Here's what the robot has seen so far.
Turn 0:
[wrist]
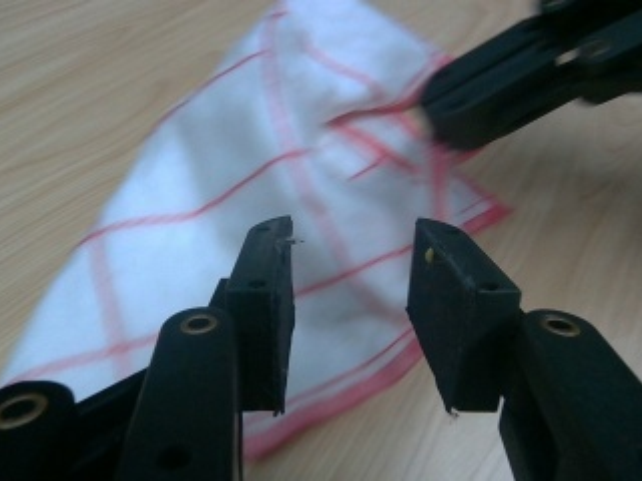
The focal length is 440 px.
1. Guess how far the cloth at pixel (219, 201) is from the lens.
188 mm
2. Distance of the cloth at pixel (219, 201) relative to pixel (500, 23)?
260 mm
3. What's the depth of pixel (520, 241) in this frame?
199 mm
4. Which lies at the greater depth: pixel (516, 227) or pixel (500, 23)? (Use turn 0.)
Pixel (500, 23)
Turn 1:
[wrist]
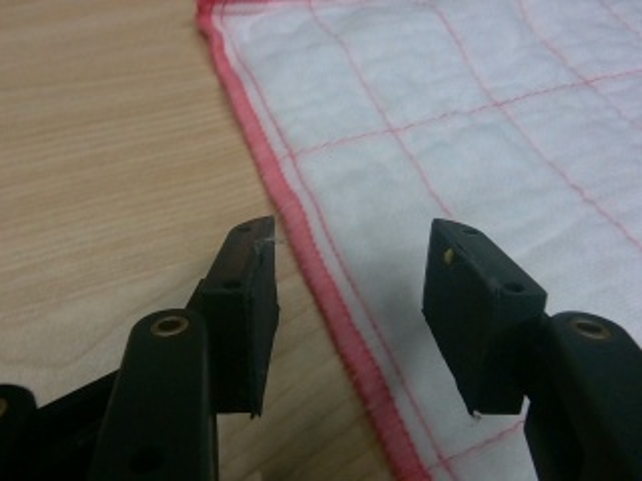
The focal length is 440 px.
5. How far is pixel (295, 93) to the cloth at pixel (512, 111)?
81 mm
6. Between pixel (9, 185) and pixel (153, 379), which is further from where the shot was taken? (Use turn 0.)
Pixel (9, 185)
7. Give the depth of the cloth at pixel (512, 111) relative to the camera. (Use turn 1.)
163 mm
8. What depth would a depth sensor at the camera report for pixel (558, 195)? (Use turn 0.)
218 mm
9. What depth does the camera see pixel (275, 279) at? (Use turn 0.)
81 mm
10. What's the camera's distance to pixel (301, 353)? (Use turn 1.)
106 mm
